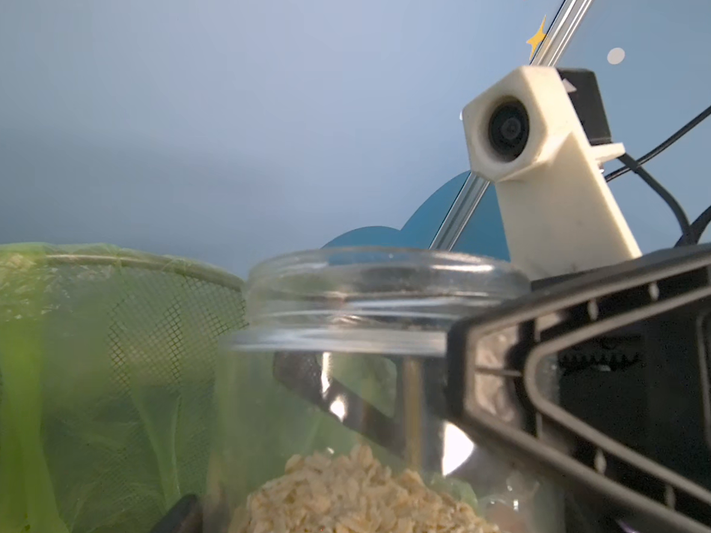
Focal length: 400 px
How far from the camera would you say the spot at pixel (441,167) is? Roughly 69.9 centimeters.
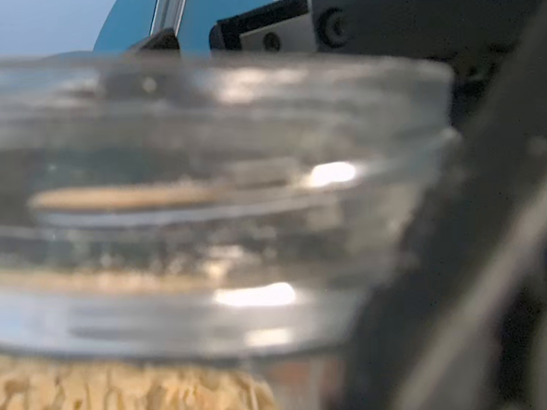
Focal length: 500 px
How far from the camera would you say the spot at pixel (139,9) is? Roughly 69.0 centimeters.
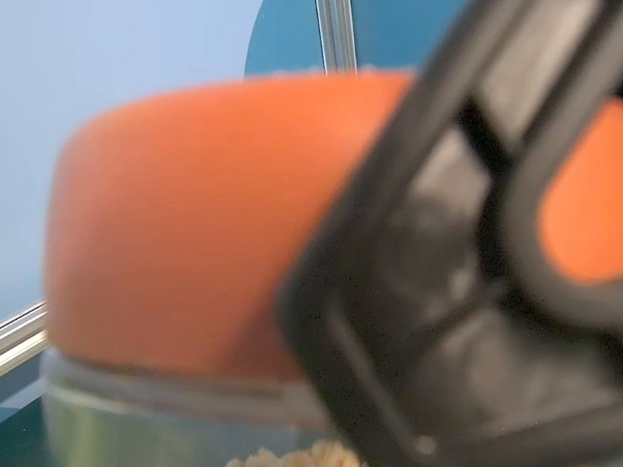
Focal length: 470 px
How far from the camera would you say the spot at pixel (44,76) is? Roughly 43.0 centimeters.
